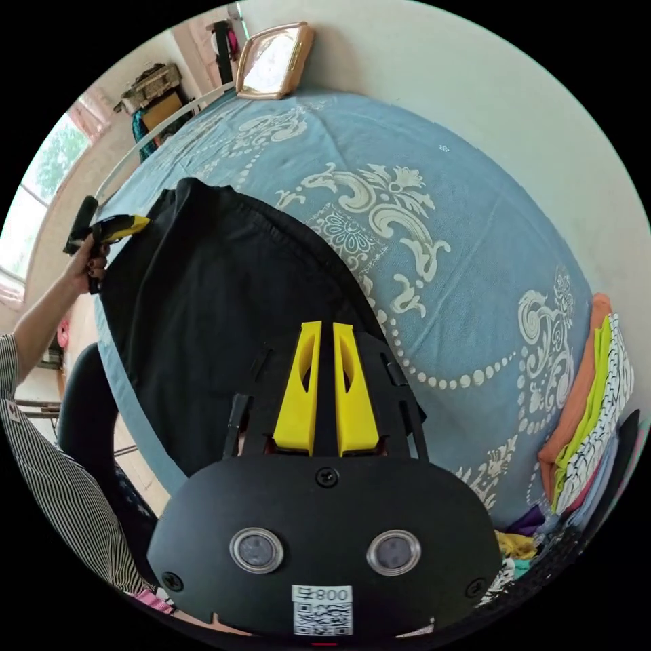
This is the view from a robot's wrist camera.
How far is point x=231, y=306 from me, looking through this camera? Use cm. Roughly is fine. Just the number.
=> 28
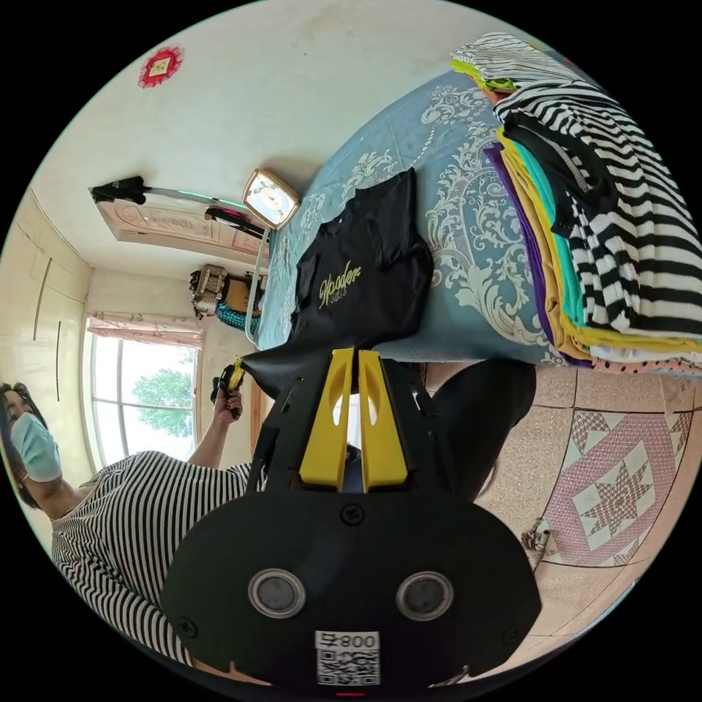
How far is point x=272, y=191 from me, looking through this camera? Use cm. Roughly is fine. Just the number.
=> 118
